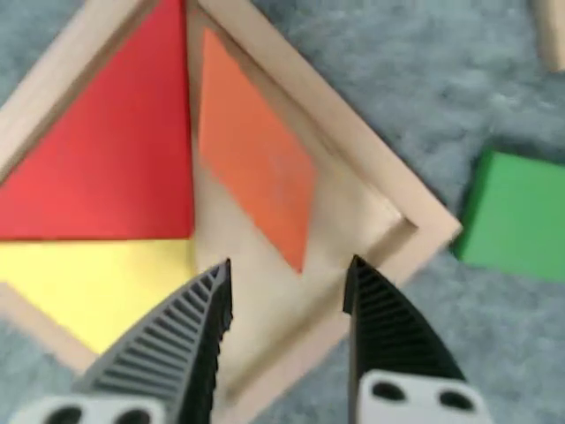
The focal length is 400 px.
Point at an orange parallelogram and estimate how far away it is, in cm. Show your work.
Pixel: (257, 168)
Endpoints: (218, 178), (286, 124)
Size in the image = √((286 - 218)² + (178 - 124)²) = 87 px
Physical size ≈ 2.5 cm
Distance = focal length × physical size / size in the image = 400 × 2.5 / 87 = 11.5 cm
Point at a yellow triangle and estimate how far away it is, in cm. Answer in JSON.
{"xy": [98, 283], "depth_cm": 12.5}
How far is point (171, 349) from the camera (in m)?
0.09
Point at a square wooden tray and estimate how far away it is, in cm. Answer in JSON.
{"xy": [353, 132], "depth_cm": 11.6}
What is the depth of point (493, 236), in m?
0.12
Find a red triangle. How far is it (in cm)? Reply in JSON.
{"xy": [116, 150], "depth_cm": 11.5}
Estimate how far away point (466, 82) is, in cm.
12.2
